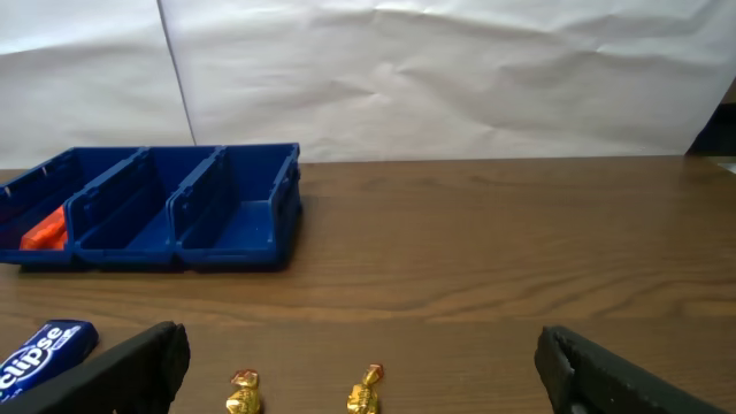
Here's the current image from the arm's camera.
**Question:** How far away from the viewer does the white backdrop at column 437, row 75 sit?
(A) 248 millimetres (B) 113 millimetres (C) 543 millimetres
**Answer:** C

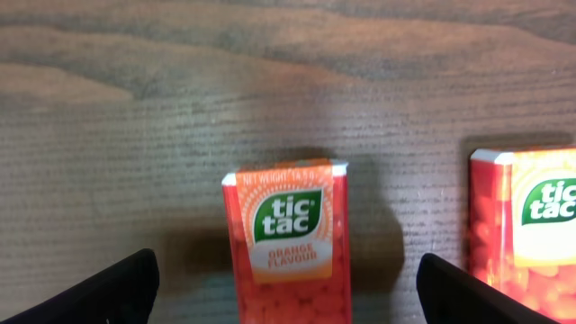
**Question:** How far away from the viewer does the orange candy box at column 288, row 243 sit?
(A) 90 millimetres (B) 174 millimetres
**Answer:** A

